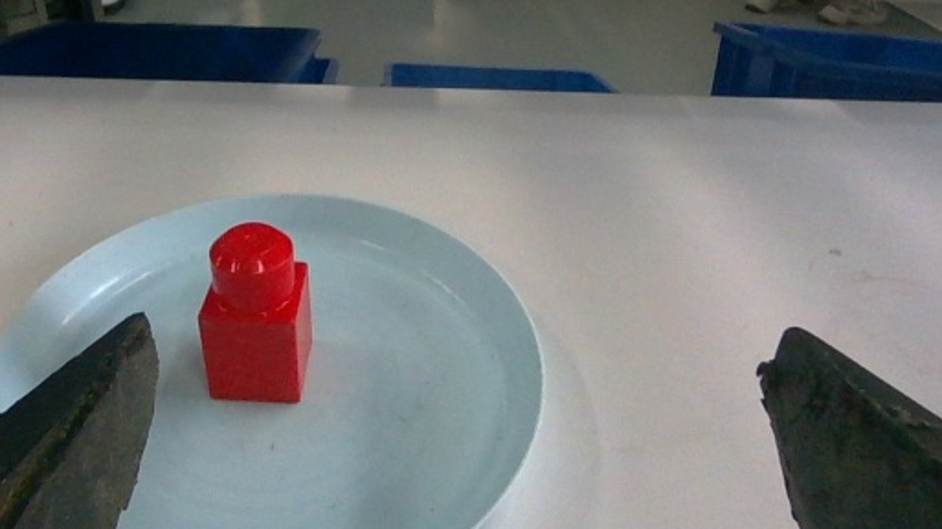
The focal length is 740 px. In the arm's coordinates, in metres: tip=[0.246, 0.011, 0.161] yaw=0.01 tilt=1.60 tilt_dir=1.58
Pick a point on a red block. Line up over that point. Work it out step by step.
Red block: at (254, 313)
Going straight down, the gripper lands: below the picture
Error right in the picture ≈ -0.053 m
Error up in the picture ≈ 0.109 m
Picture right, in the arm's axes = (cos(yaw), sin(yaw)) = (cos(0.01), sin(0.01)) = (1.000, 0.010)
Picture up, in the arm's axes = (-sin(yaw), cos(yaw)) = (-0.010, 1.000)
Move = error right × picture right + error up × picture up = -0.053 × (1.000, 0.010) + 0.109 × (-0.010, 1.000) = (-0.054, 0.108) m
Target = tip + move = (0.246, 0.011) + (-0.054, 0.108) = (0.192, 0.119) m
Distance to move = √((-0.054)² + 0.108²) = 0.121 m
Lined up to begin with (within 0.02 m)? 0.121 ≥ 0.02, so no
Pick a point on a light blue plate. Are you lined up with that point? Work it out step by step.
Light blue plate: at (419, 401)
Going straight down, the gripper lands: below the picture
Error right in the picture ≈ 0.002 m
Error up in the picture ≈ 0.109 m
Picture right, in the arm's axes = (cos(yaw), sin(yaw)) = (cos(0.01), sin(0.01)) = (1.000, 0.010)
Picture up, in the arm's axes = (-sin(yaw), cos(yaw)) = (-0.010, 1.000)
Move = error right × picture right + error up × picture up = 0.002 × (1.000, 0.010) + 0.109 × (-0.010, 1.000) = (0.001, 0.109) m
Target = tip + move = (0.246, 0.011) + (0.001, 0.109) = (0.247, 0.120) m
Distance to move = √(0.001² + 0.109²) = 0.109 m
Lined up (within 0.02 m)? 0.109 ≥ 0.02, so no
